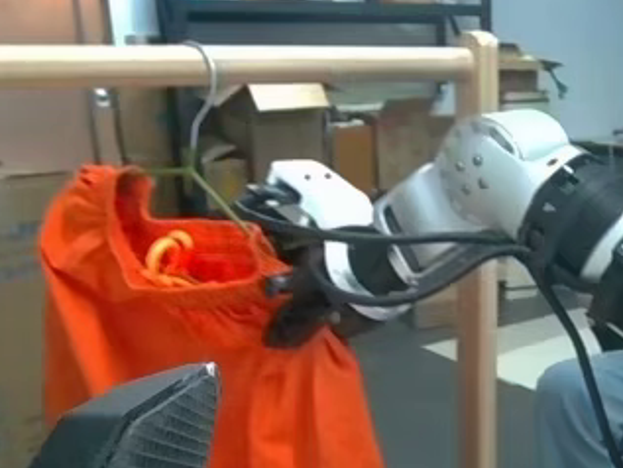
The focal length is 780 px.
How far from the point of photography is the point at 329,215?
1.558 ft

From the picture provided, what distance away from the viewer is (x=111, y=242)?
50.0 cm

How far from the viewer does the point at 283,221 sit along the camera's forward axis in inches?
18.50

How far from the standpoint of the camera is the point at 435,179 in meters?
0.458

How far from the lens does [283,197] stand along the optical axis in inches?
19.13

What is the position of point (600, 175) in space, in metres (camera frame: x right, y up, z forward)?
(0.143, 0.029, 0.377)

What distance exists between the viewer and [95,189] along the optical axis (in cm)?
51.8

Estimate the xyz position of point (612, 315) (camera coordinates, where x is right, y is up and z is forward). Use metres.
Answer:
(0.142, -0.038, 0.354)

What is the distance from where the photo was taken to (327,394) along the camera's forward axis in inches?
20.19

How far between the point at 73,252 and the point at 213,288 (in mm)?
98

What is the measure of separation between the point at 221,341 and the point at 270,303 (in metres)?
0.044

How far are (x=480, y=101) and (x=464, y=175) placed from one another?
0.571 feet

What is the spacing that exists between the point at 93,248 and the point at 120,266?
2.6cm

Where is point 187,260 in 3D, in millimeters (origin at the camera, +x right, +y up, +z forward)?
(-78, -18, 521)

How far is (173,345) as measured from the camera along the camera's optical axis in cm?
50.5

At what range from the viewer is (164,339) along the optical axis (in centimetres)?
50.6
